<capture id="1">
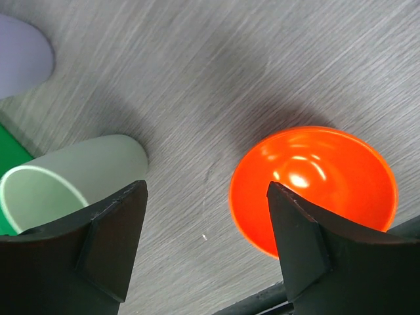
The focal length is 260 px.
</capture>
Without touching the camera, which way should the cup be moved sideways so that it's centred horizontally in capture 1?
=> right
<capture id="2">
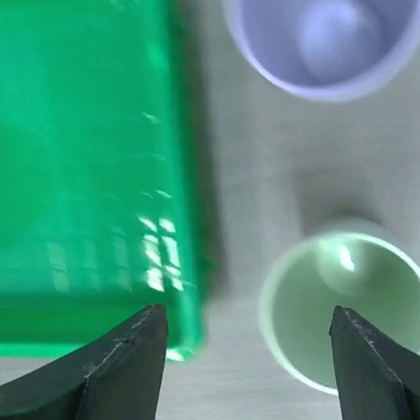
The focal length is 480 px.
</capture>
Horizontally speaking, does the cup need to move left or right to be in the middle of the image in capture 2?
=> left
